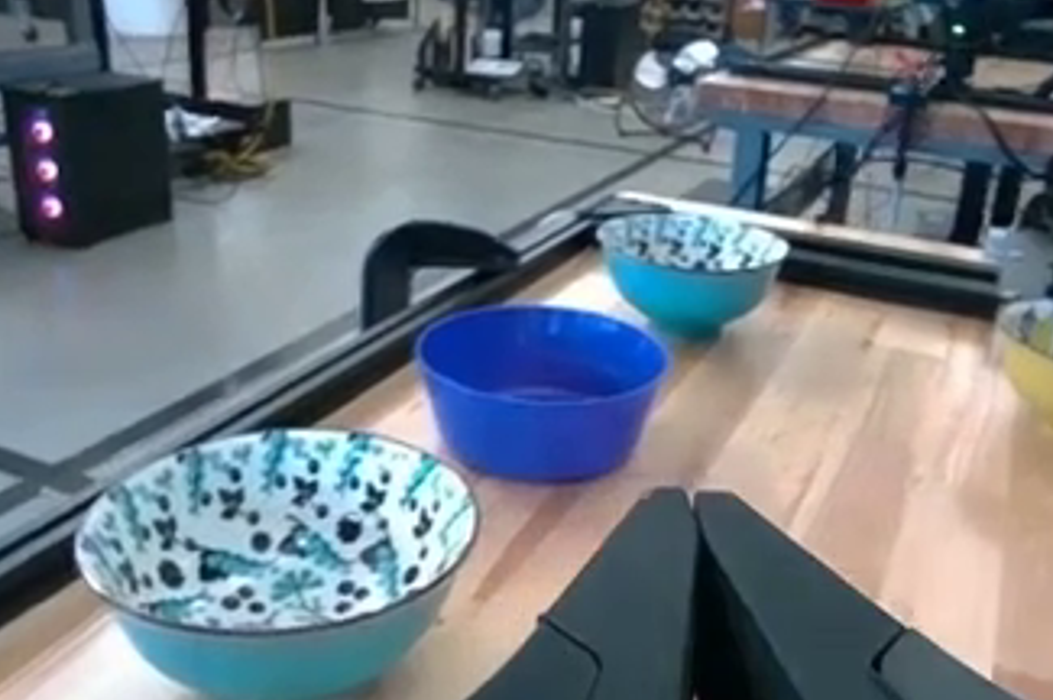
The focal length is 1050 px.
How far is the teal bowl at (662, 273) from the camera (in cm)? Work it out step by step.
Physical size: about 10.0 cm
Edges: (607, 267), (771, 284)
Apparent size = sqrt((771 - 607)^2 + (284 - 267)^2) = 165 px
Depth = focal length * physical size / apparent size = 1050 * 10.0 / 165 = 63.6 cm
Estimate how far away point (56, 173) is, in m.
3.288
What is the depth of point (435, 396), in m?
0.470
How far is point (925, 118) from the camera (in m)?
1.676
